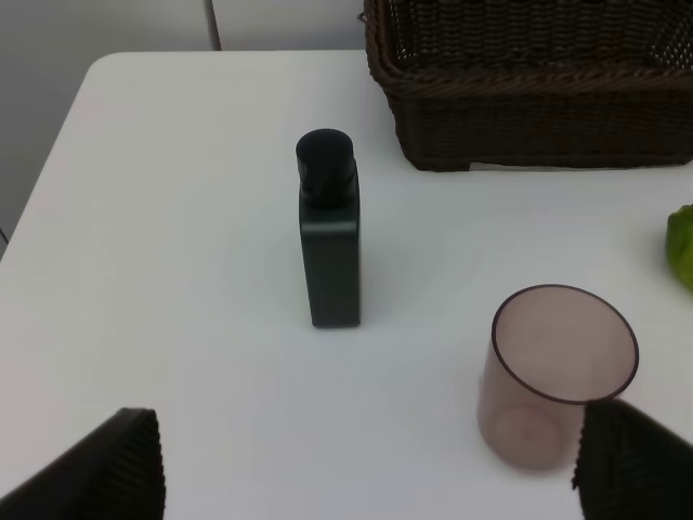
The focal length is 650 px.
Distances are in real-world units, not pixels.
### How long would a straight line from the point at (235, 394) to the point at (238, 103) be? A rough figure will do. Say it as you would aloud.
twelve inches

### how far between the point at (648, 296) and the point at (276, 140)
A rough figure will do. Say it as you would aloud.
twelve inches

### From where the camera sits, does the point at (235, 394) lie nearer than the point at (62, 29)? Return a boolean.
true

